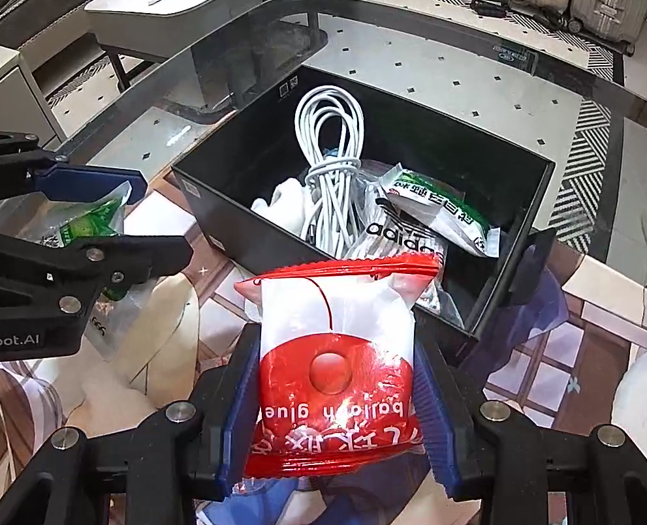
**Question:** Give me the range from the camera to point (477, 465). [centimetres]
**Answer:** 6.5

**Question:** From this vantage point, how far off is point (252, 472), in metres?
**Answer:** 0.103

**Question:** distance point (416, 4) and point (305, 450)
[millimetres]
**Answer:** 1739

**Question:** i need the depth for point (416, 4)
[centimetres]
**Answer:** 137.6

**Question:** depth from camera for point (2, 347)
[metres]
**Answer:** 0.087

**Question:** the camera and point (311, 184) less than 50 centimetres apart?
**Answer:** yes

